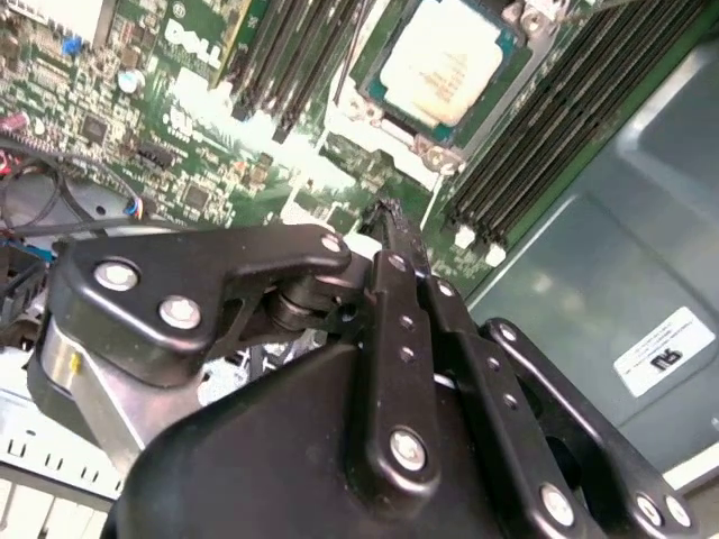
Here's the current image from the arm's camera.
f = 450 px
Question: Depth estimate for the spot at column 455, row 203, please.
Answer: About 233 mm

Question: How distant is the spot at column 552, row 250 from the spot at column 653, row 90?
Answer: About 86 mm

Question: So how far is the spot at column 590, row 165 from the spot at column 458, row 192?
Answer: About 67 mm

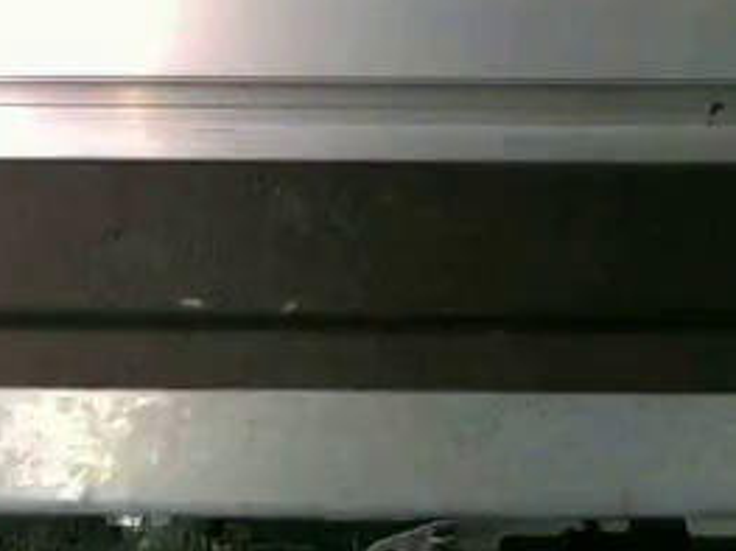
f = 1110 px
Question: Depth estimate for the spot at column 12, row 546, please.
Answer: About 226 mm

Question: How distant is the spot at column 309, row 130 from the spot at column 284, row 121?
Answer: About 6 mm

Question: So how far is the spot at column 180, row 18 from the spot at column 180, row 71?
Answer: About 11 mm

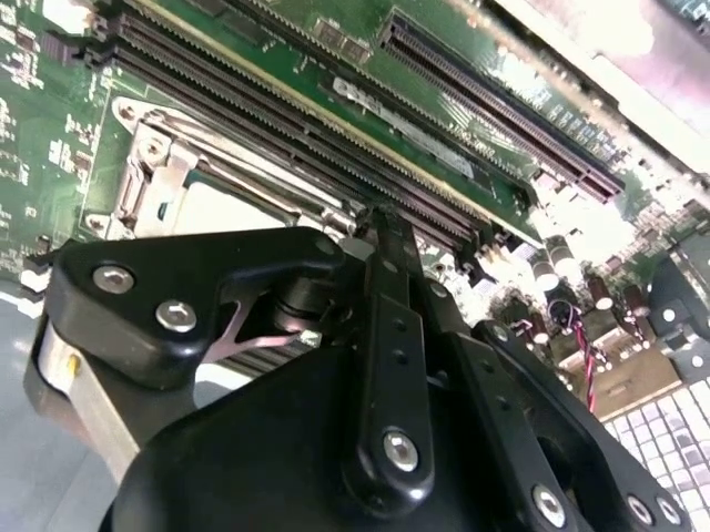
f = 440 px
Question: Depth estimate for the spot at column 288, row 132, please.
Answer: About 144 mm

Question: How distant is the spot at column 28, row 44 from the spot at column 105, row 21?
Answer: About 40 mm

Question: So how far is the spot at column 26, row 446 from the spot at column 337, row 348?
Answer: About 163 mm

